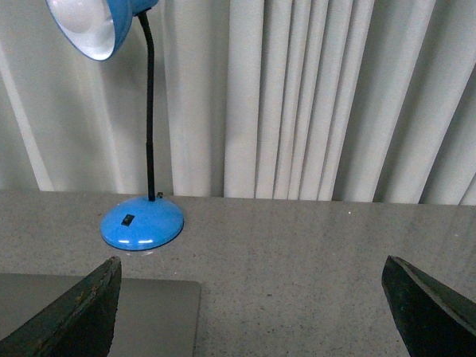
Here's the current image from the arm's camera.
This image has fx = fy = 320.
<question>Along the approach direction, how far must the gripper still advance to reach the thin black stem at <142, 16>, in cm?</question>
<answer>About 40.3 cm along the axis.</answer>
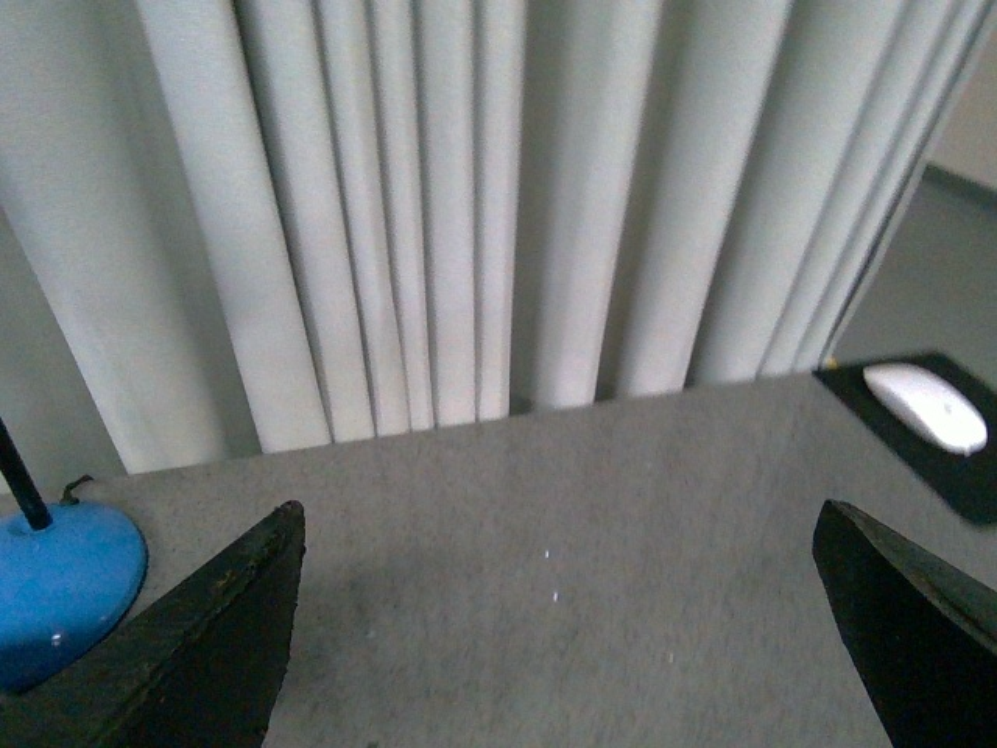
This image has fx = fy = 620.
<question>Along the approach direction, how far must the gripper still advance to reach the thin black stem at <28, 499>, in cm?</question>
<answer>About 22.0 cm along the axis.</answer>
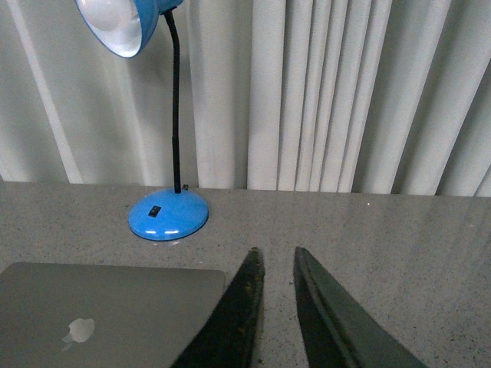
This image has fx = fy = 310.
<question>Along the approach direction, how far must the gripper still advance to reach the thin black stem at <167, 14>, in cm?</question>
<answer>About 40.1 cm along the axis.</answer>
